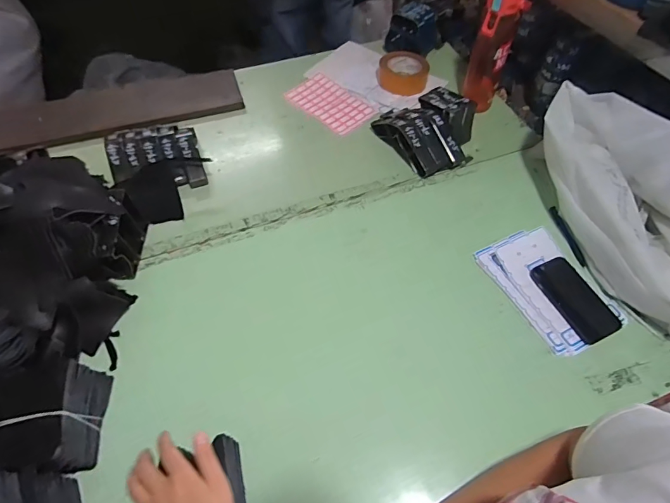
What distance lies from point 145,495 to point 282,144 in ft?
2.222

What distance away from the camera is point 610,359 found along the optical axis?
1.868 ft

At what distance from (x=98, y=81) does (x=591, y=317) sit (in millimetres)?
1999

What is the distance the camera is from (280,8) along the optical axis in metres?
1.214

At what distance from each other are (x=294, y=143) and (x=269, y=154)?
0.061m

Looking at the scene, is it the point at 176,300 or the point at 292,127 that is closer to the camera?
the point at 176,300

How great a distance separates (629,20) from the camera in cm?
63.2

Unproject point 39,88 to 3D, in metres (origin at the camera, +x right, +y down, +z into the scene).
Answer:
(-1.021, -0.566, 1.497)

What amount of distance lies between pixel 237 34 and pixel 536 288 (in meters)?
1.677

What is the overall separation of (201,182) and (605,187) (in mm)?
720

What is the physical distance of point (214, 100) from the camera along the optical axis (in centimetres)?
96.8

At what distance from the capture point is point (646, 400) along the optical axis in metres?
0.534

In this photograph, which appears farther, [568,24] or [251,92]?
[251,92]

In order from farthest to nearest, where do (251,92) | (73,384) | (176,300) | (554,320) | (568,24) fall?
(251,92) > (568,24) > (176,300) > (554,320) > (73,384)

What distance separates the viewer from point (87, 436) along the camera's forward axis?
0.535m

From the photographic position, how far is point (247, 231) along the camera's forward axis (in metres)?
0.762

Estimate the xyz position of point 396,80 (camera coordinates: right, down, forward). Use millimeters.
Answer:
(153, -419, 986)

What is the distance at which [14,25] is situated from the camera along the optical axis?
4.395ft

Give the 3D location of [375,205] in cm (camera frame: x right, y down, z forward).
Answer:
(8.1, -8.9, 78.2)

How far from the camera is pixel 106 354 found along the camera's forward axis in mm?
633

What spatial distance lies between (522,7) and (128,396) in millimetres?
952

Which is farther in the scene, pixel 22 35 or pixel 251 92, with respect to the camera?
pixel 22 35

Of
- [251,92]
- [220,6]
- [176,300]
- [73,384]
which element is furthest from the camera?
[220,6]
